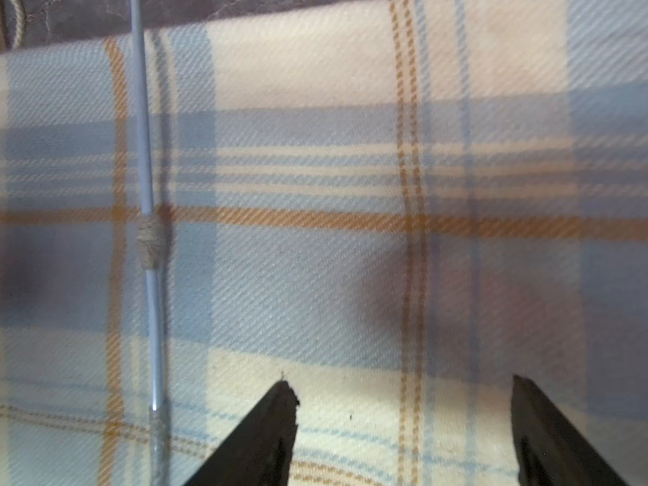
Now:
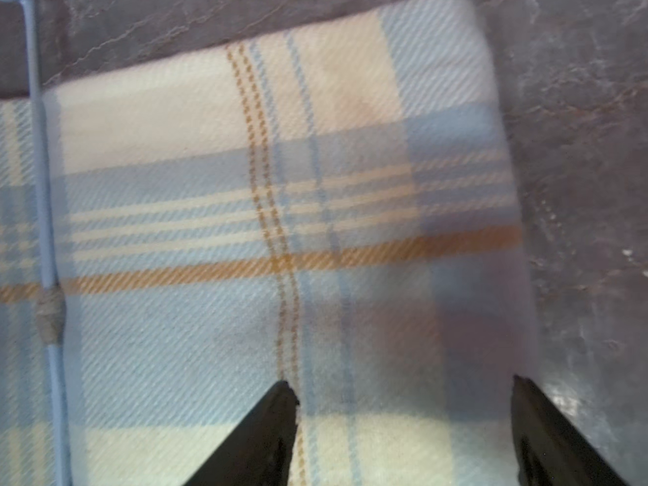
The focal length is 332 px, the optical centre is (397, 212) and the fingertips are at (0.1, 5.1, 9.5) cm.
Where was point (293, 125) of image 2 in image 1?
[445, 85]
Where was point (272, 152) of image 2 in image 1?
[421, 110]
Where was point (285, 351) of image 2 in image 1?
[412, 309]
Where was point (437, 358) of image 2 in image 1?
[580, 345]
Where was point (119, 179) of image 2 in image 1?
[267, 120]
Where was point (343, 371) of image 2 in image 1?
[470, 338]
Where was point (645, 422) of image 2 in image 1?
out of view
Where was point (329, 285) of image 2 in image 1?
[461, 252]
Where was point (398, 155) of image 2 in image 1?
[559, 128]
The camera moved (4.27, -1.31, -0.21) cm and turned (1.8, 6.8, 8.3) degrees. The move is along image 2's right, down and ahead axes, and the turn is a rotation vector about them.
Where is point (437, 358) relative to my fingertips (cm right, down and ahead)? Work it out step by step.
Same point in image 1: (580, 345)
Lens distortion: small
With the camera's turn undone = (580, 345) rotated by (-1.8, -6.8, -8.3) degrees = (550, 325)
Shift in x = 550 - 437 = 113 px
Pixels from centre = 550 - 397 = 153 px
Depth = (focal length · move right - pixels from centre · move ahead) / shift = (332 · 4.27 - 153 · (-0.21)) / 113 = (1417.64 - (-32.13)) / 113 = 1449.77 / 113 = 12.8 cm
Right of the camera ≈ 1.5 cm
Down from the camera ≈ 5.3 cm
From the fingertips = (right, down, depth) - fingertips = (1.5, 5.3, 12.8) - (0.1, 5.1, 9.5) = (1.4, 0.2, 3.3) cm
Between the fingers? no
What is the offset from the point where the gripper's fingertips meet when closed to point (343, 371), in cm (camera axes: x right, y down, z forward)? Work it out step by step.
Same point in image 1: (470, 338)
Lens distortion: small
With the camera's turn undone = (470, 338) rotated by (-1.8, -6.8, -8.3) degrees = (448, 338)
Shift in x = 448 - 343 = 105 px
Pixels from centre = 448 - 397 = 51 px
Depth = (focal length · move right - pixels from centre · move ahead) / shift = (332 · 4.27 - 51 · (-0.21)) / 105 = (1417.64 - (-10.71)) / 105 = 1428.35 / 105 = 13.6 cm
Right of the camera ≈ -2.2 cm
Down from the camera ≈ 6.1 cm
From the fingertips = (right, down, depth) - fingertips = (-2.2, 6.1, 13.6) - (0.1, 5.1, 9.5) = (-2.3, 1.0, 4.1) cm
Between the fingers? no
